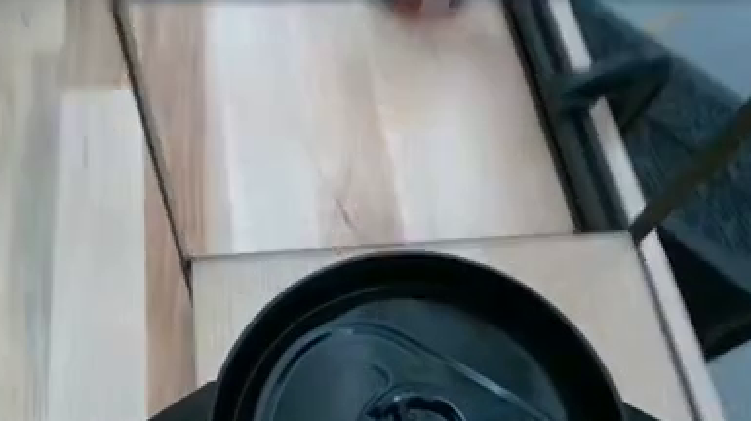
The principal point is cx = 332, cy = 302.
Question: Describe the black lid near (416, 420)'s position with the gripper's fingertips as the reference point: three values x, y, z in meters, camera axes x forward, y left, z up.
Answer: -0.026, 0.000, 0.003

